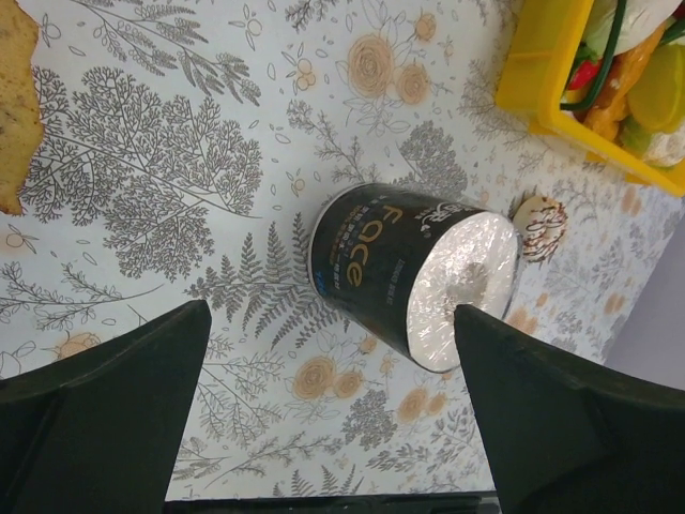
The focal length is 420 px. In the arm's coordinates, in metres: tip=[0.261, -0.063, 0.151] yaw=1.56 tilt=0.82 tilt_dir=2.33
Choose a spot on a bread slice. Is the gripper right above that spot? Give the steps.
Bread slice: pixel (19, 115)
Where the gripper would land: (198, 231)
Offset right in the image ≈ -0.074 m
Offset up in the image ≈ 0.066 m
Image right, in the arm's axes = (cos(yaw), sin(yaw)) = (cos(1.56), sin(1.56)) = (0.011, 1.000)
Image up, in the arm's axes = (-sin(yaw), cos(yaw)) = (-1.000, 0.011)
Move = offset right · image right + offset up · image up = -0.074 · (0.011, 1.000) + 0.066 · (-1.000, 0.011) = (-0.067, -0.073) m
Goal = tip + move = (0.261, -0.063) + (-0.067, -0.073) = (0.194, -0.136) m
Distance to move = √((-0.067)² + (-0.073)²) = 0.099 m
Lined up (within 0.02 m)? 0.099 ≥ 0.02, so no
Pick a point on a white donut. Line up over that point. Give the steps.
White donut: pixel (541, 220)
Where the gripper would land: (198, 231)
Offset right in the image ≈ 0.321 m
Offset up in the image ≈ -0.033 m (measured parallel to the ground, though from here the point appears above the landing spot)
Image right, in the arm's axes = (cos(yaw), sin(yaw)) = (cos(1.56), sin(1.56)) = (0.011, 1.000)
Image up, in the arm's axes = (-sin(yaw), cos(yaw)) = (-1.000, 0.011)
Move = offset right · image right + offset up · image up = 0.321 · (0.011, 1.000) + (-0.033) · (-1.000, 0.011) = (0.037, 0.321) m
Goal = tip + move = (0.261, -0.063) + (0.037, 0.321) = (0.298, 0.258) m
Distance to move = √(0.037² + 0.321²) = 0.323 m
Lined up before moving (within 0.02 m)? 0.323 ≥ 0.02, so no
